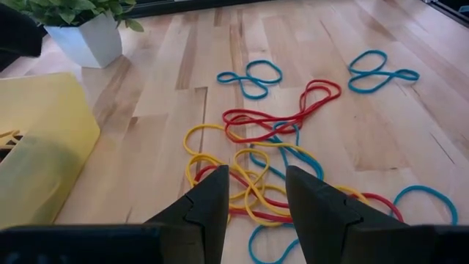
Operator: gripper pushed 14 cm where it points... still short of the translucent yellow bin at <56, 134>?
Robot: no
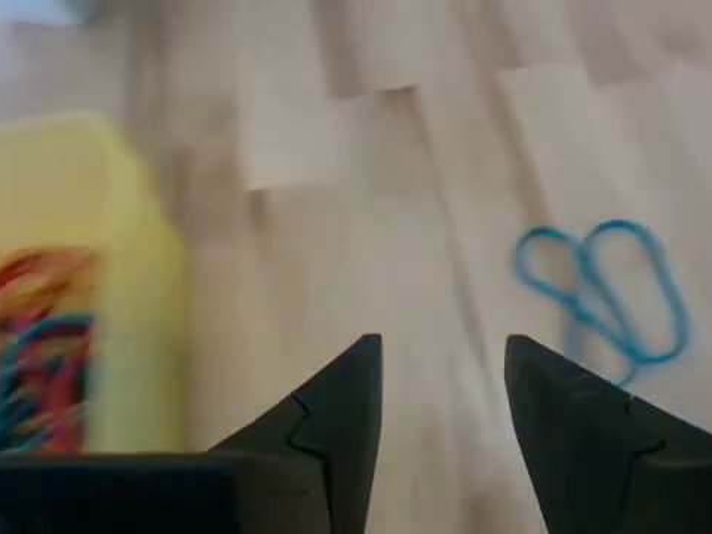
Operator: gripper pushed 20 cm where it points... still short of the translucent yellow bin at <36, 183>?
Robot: no
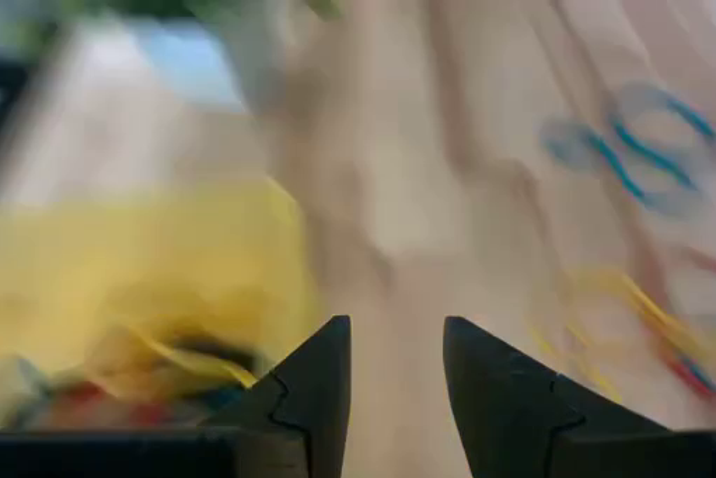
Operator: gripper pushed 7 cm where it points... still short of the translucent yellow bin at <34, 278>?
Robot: yes
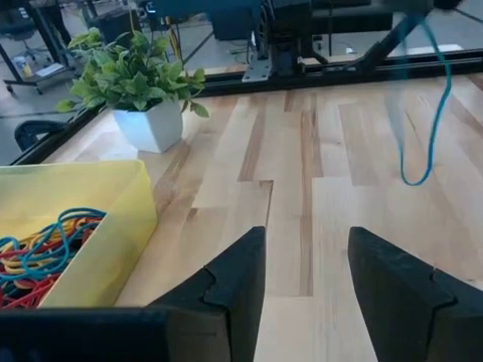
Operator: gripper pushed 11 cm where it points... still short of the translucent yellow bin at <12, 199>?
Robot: yes
